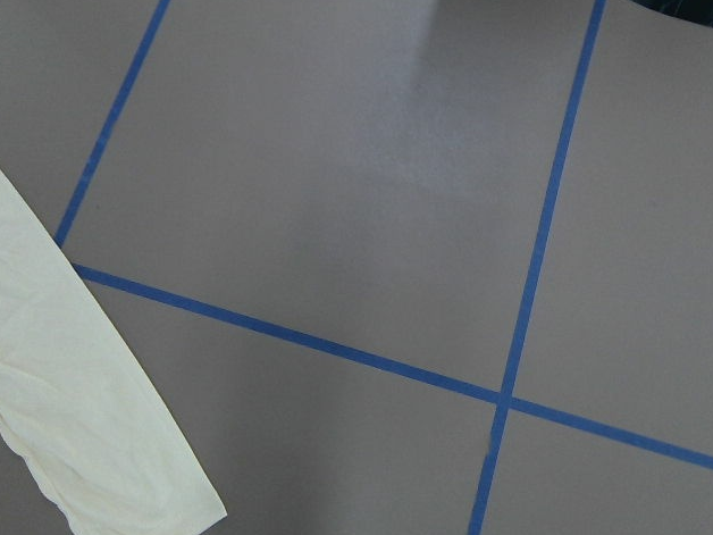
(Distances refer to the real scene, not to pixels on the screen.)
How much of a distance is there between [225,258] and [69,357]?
0.150 m

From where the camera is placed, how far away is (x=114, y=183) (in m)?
0.470

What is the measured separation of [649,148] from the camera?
487 millimetres

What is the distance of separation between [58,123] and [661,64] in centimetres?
57.5

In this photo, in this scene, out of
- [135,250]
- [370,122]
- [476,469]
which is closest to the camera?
[476,469]

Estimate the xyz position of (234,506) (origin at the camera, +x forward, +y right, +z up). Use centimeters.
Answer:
(41.3, -9.6, -18.7)

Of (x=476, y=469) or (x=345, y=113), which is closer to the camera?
(x=476, y=469)

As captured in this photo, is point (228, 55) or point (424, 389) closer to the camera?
point (424, 389)

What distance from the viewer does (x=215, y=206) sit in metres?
0.467

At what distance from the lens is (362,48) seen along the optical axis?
50.5 cm

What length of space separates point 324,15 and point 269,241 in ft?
0.768

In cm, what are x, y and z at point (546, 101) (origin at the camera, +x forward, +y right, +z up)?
(49.6, 18.0, 15.7)

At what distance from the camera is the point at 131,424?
42.4 cm

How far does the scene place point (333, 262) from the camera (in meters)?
0.458

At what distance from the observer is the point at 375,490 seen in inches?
16.45

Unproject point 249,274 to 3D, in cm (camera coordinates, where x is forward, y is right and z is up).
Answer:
(45.4, -9.3, -0.6)

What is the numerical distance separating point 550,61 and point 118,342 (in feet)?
1.542

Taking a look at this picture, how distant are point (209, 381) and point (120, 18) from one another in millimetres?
360

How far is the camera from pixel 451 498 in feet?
1.371

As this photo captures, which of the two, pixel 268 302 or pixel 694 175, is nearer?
pixel 268 302

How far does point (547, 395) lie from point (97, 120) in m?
0.468

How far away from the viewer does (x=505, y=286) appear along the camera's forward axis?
1.498 feet

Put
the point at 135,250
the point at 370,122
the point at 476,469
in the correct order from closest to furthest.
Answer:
the point at 476,469 → the point at 135,250 → the point at 370,122
